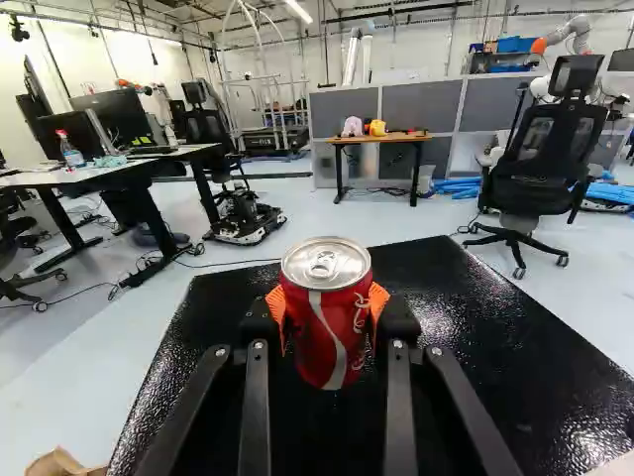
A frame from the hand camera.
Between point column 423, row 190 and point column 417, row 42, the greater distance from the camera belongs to point column 417, row 42.
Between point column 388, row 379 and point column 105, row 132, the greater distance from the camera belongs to point column 105, row 132.
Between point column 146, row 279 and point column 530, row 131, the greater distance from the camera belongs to point column 146, row 279.
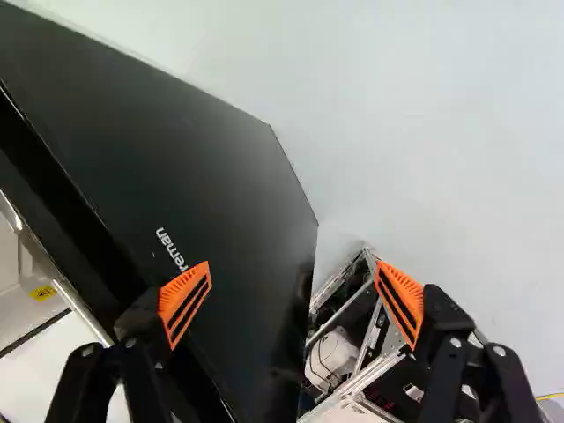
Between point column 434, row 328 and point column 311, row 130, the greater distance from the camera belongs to point column 311, row 130.
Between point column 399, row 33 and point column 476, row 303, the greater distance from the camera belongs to point column 476, row 303.
